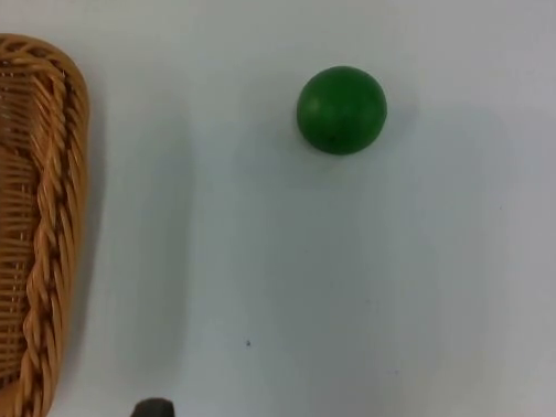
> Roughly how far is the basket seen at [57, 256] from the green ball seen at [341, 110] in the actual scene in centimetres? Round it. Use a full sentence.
A string stretched from the basket to the green ball would measure 15 centimetres.
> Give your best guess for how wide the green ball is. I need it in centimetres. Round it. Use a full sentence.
To grasp the green ball, the gripper must open about 4 centimetres.
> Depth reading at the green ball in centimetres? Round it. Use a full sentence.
The camera sees the green ball at a depth of 33 centimetres.
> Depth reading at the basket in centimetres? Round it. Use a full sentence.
The basket has a depth from the camera of 29 centimetres.
